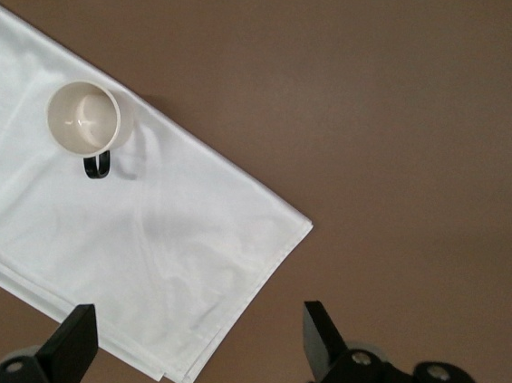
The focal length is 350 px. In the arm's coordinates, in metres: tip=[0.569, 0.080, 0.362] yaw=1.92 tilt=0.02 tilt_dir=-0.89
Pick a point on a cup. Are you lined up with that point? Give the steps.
Cup: pixel (90, 119)
Where the gripper would land: (219, 189)
Offset right in the picture: about -0.188 m
Offset up in the picture: about 0.108 m
Picture right, in the arm's axes = (cos(yaw), sin(yaw)) = (cos(1.92), sin(1.92)) = (-0.342, 0.940)
Picture up, in the arm's axes = (-sin(yaw), cos(yaw)) = (-0.940, -0.342)
Move = offset right * picture right + offset up * picture up = -0.188 * (-0.342, 0.940) + 0.108 * (-0.940, -0.342) = (-0.037, -0.214) m
Goal = tip + move = (0.569, 0.080) + (-0.037, -0.214) = (0.532, -0.134) m
Length of the move = sqrt((-0.037)^2 + (-0.214)^2) = 0.217 m
Lined up (within 0.02 m)? 0.217 >= 0.02, so no
